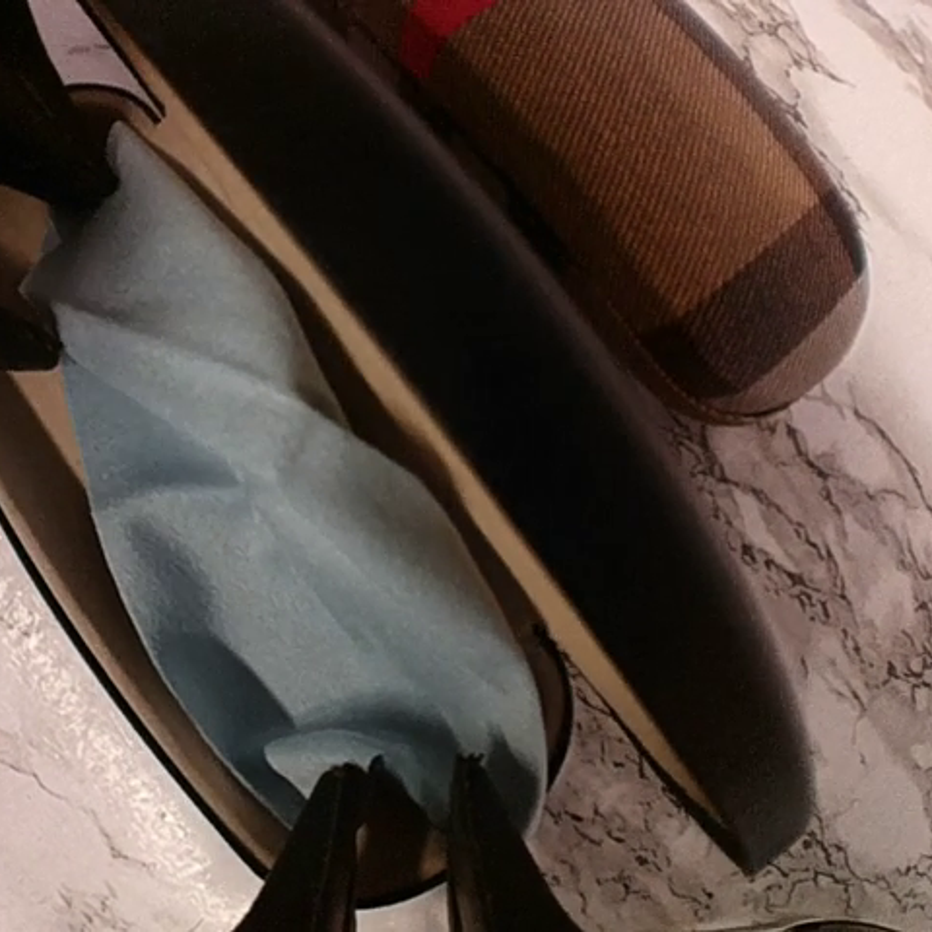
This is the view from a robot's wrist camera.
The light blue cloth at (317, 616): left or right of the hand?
With respect to the fingers, the light blue cloth at (317, 616) is located on the left.
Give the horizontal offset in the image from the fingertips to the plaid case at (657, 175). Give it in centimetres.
The left/right gap between the gripper fingers and the plaid case at (657, 175) measures 4.0 cm to the right.
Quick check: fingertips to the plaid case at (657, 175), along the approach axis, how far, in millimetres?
Looking down the gripper's axis, the fingertips are behind the plaid case at (657, 175) by 41 mm.
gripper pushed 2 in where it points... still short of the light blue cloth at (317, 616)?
no
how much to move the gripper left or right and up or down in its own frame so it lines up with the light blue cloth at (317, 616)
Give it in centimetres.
In the end effector's frame, pointing the fingers straight at the light blue cloth at (317, 616) calls for a shift of 1.3 cm to the left and 2.2 cm up.
